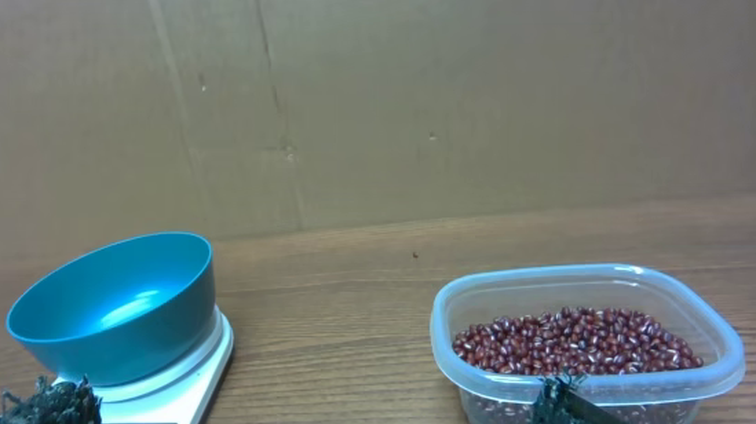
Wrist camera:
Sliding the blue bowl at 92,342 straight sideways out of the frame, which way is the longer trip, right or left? right
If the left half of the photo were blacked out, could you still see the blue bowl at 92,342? no
